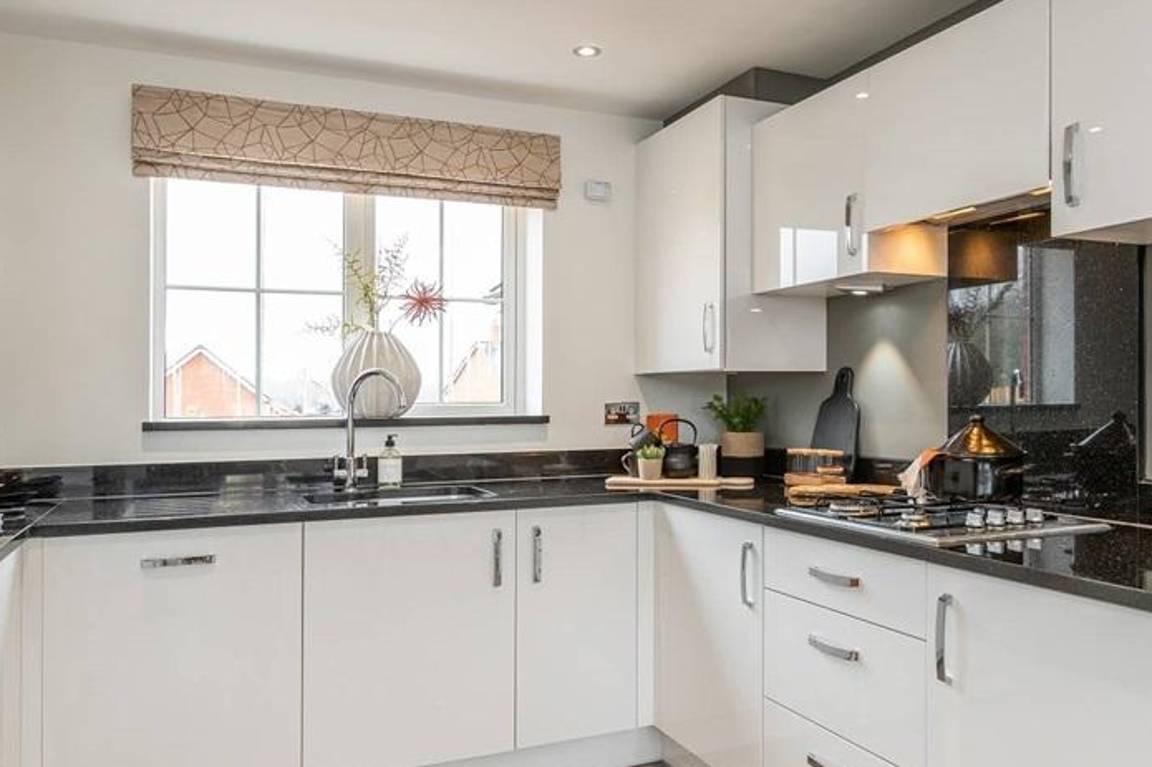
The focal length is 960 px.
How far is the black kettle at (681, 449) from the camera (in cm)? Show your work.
Edges: (678, 415), (678, 477)
Actual size ≈ 21.8 cm
Size in the image = 477 - 415 = 62 px
Distance from the camera = focal length · actual size / size in the image = 960 · 21.8 / 62 = 337.5 cm
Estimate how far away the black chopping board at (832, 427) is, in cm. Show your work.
Edges: (845, 366), (847, 476)
Actual size ≈ 38.1 cm
Size in the image = √((847 - 845)² + (476 - 366)²) = 110 px
Distance from the camera = focal length · actual size / size in the image = 960 · 38.1 / 110 = 332.5 cm
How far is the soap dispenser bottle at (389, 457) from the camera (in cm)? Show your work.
Edges: (389, 434), (389, 487)
Actual size ≈ 17.9 cm
Size in the image = 487 - 434 = 53 px
Distance from the camera = focal length · actual size / size in the image = 960 · 17.9 / 53 = 324.2 cm
